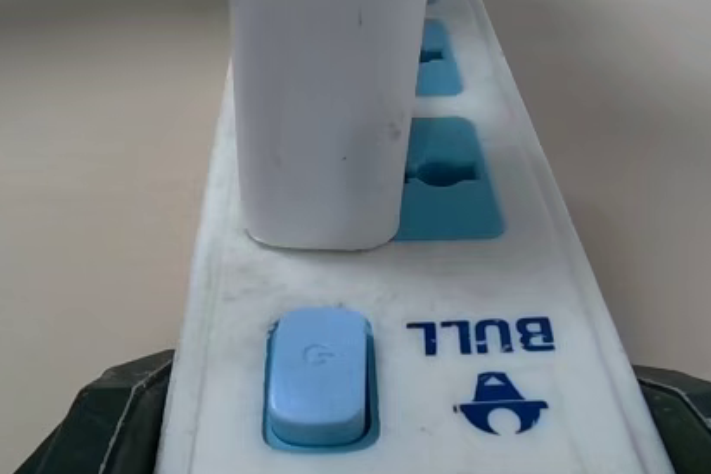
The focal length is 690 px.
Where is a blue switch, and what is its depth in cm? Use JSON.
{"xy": [317, 393], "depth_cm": 7.1}
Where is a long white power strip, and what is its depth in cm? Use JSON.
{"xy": [412, 448], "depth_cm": 7.0}
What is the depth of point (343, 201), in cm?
8.4
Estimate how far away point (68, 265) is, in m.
0.13
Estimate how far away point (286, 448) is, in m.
0.07
